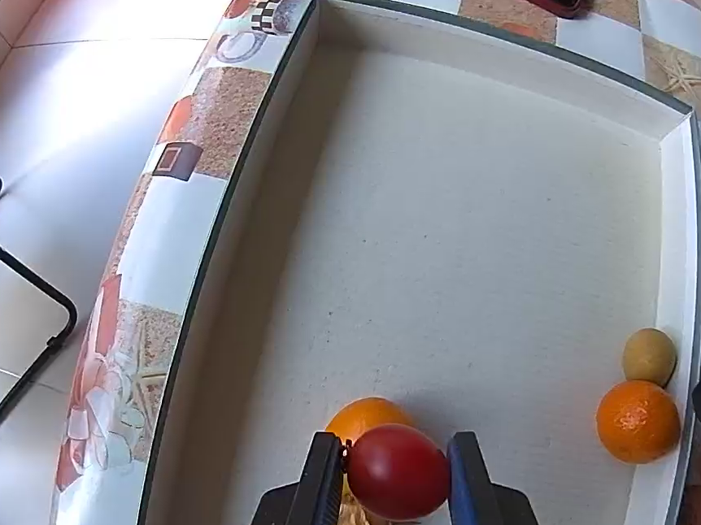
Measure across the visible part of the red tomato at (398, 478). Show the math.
Actual size: about 2.2 cm
Edges: (398, 424), (398, 520)
Size in the image = 520 - 424 = 96 px
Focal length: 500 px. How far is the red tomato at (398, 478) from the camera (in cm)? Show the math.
Distance = focal length * actual size / size in the image = 500 * 2.2 / 96 = 11.5 cm
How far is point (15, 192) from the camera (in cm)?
78.1
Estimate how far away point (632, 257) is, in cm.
23.1
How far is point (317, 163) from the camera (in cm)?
22.3
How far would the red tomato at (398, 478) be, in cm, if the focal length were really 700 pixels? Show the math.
Distance = focal length * actual size / size in the image = 700 * 2.2 / 96 = 16.0 cm
